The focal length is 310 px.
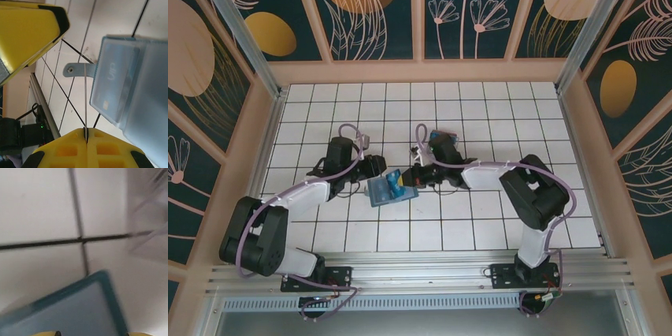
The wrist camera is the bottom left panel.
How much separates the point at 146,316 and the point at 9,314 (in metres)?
0.12

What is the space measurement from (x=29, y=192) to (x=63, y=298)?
7.0cm

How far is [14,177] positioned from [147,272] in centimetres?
13.1

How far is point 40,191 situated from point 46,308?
0.07 metres

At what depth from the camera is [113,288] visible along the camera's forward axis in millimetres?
220

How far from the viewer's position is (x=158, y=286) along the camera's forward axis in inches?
10.33

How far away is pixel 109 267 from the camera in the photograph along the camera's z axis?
0.759 feet

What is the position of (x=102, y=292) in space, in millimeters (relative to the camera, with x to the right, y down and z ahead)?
(13, 28, 218)

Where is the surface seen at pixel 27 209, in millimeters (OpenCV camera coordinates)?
(-35, -27, 195)

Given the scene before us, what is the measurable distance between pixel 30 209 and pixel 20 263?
35 millimetres

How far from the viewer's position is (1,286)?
0.18m

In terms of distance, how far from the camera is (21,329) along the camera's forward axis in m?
0.18

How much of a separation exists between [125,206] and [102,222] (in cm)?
3.1

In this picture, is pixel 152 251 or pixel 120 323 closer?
pixel 120 323

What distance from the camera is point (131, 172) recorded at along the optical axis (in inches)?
10.32

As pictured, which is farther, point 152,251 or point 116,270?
point 152,251

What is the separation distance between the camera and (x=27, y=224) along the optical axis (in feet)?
0.64

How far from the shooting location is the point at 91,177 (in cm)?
23.3

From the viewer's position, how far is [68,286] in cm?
20.5

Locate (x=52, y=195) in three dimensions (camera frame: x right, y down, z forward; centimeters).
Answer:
(-2.1, -3.8, 20.8)
